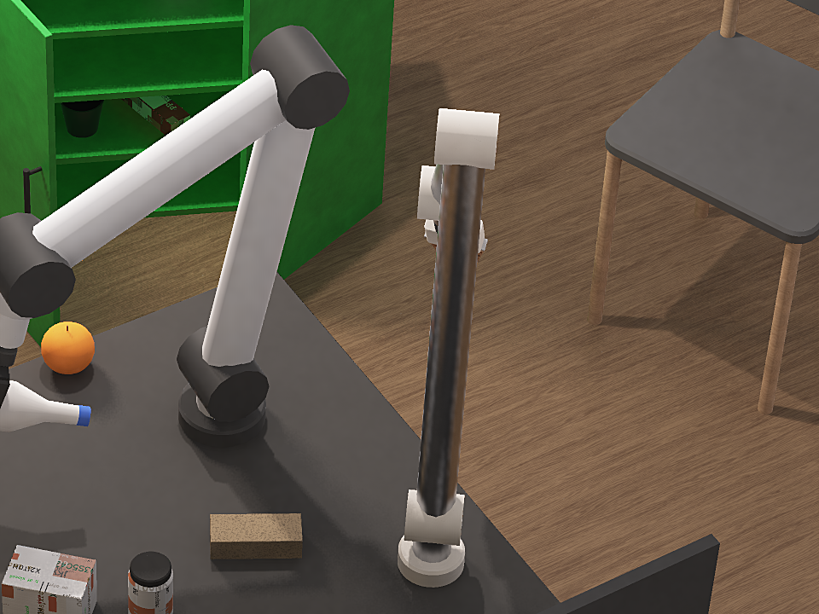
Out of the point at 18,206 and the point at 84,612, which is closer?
the point at 84,612

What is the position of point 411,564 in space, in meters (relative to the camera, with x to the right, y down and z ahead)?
(0.003, 0.382, 5.216)

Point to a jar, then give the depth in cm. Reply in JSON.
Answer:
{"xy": [150, 584], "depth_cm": 507.0}

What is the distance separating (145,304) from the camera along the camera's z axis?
6626mm

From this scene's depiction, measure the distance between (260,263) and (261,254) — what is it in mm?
17

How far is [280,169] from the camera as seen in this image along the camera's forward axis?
5.102 m

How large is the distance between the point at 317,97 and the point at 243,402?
1.925 feet

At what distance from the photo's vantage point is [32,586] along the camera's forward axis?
5073 mm

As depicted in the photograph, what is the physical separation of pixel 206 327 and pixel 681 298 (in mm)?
1562

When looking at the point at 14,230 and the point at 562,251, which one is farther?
the point at 562,251

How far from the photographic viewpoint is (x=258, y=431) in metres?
5.430

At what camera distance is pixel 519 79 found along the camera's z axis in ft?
23.464

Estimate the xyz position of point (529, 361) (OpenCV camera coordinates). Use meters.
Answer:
(0.224, 0.101, 6.569)

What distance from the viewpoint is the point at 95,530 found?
5.278m

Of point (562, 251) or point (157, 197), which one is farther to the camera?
point (562, 251)

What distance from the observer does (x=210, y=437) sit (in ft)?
17.706

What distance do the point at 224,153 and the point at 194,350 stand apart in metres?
0.465

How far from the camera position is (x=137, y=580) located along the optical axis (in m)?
5.072
